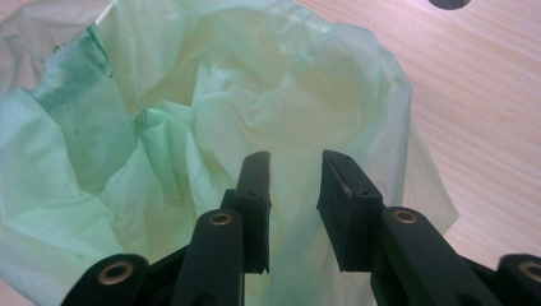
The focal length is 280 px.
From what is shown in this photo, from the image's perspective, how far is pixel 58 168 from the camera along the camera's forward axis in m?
0.119

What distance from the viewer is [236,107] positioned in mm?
153

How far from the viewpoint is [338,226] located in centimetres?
8.2

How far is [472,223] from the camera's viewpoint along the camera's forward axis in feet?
0.778

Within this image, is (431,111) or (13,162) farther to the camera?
(431,111)

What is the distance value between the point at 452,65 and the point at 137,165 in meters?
0.299

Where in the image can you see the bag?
(290, 96)

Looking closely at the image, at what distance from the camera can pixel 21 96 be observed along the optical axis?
13.3cm

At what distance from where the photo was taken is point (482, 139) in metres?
0.254

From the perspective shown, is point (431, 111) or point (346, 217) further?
point (431, 111)

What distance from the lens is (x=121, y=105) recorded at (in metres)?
0.161

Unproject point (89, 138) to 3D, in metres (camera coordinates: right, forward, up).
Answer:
(-0.098, 0.149, 0.008)

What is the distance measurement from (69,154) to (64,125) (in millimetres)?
16

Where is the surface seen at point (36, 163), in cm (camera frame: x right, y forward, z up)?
(-9.7, 11.3, -0.4)

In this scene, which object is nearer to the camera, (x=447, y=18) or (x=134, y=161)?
(x=134, y=161)

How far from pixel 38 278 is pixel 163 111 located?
0.107 m

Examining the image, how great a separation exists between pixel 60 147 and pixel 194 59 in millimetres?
87

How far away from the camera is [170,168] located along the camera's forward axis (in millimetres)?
181
